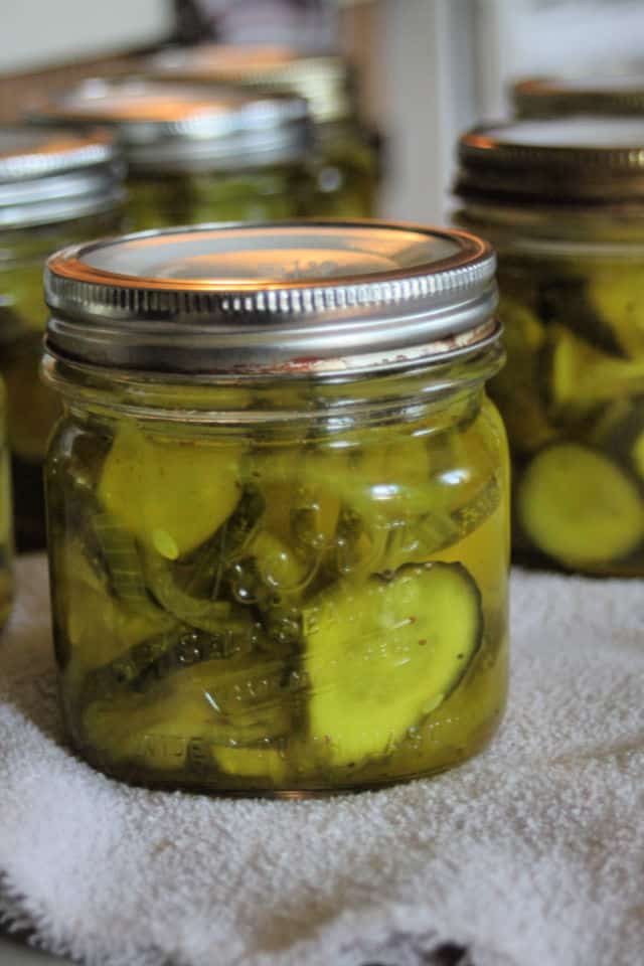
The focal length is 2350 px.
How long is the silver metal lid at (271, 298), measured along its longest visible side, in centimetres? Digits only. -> 7.1
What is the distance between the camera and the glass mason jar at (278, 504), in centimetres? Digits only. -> 37.1
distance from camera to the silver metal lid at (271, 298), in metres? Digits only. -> 0.365
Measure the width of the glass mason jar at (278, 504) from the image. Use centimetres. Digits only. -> 7.3
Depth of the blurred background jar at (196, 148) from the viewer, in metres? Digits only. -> 0.557
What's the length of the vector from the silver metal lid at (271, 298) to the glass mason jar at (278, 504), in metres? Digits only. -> 0.033
